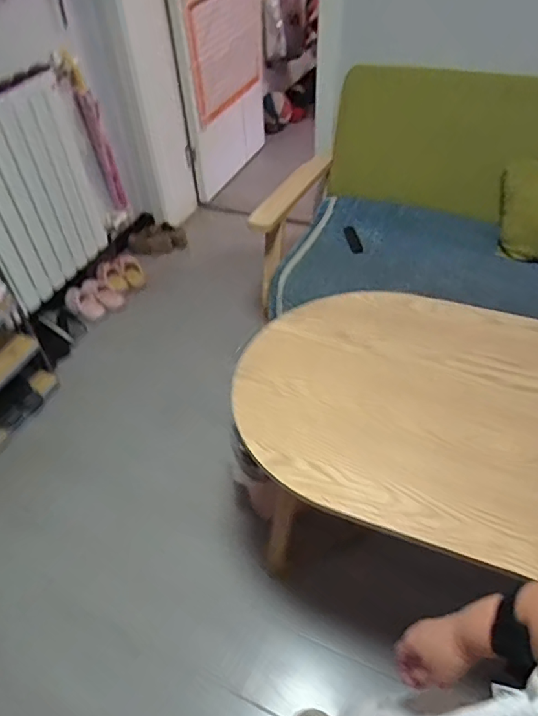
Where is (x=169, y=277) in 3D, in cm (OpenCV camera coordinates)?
(-46.9, -35.2, 235.9)

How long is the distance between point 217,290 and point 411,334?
4.751 feet

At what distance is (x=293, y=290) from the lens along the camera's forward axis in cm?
164.1

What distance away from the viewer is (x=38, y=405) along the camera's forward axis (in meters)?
1.809

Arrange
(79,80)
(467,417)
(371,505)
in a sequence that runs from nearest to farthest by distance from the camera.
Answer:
(371,505) < (467,417) < (79,80)

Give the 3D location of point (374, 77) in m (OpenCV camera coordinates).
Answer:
(0.360, -0.941, 1.918)

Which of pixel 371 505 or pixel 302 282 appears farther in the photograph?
pixel 302 282

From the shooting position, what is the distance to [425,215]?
72.08 inches

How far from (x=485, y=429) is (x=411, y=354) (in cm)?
23.0

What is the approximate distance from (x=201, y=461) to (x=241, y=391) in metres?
0.602

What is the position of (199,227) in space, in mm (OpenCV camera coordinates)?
(-338, -594, 2479)

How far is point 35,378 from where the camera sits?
182.9 centimetres

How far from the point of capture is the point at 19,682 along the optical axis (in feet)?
3.563

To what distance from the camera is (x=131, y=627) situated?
114.8 cm

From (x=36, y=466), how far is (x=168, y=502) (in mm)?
719

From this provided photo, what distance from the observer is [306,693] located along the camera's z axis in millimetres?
1057

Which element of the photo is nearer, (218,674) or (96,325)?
(218,674)

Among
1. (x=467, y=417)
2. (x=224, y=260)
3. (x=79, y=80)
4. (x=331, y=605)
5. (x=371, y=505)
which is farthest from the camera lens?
(x=224, y=260)

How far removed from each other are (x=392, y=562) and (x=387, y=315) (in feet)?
1.923

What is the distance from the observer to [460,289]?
1.603 metres

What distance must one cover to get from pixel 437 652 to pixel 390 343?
2.275 ft

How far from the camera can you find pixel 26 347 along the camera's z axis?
180.3 cm
